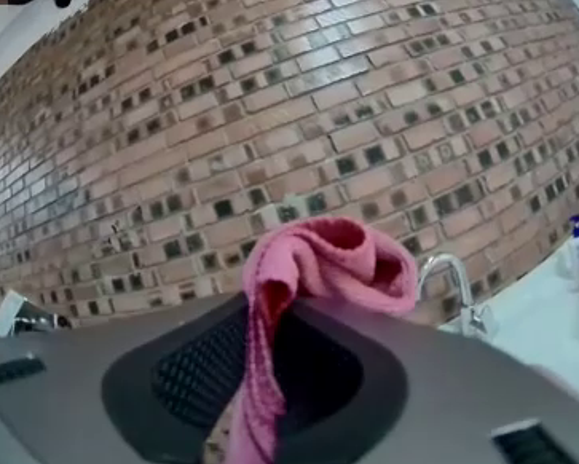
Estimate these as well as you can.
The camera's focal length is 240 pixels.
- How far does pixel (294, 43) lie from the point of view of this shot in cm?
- ~54.1 cm.
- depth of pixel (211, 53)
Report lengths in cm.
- ~55.4 cm.
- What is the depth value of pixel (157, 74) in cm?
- ~56.8 cm.
